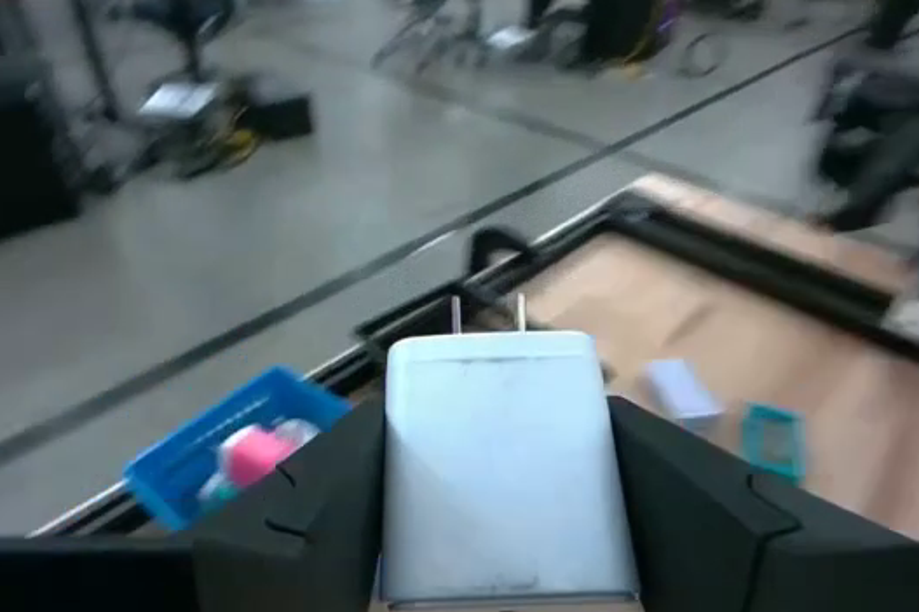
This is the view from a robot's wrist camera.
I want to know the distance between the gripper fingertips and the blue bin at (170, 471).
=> 0.284 m.
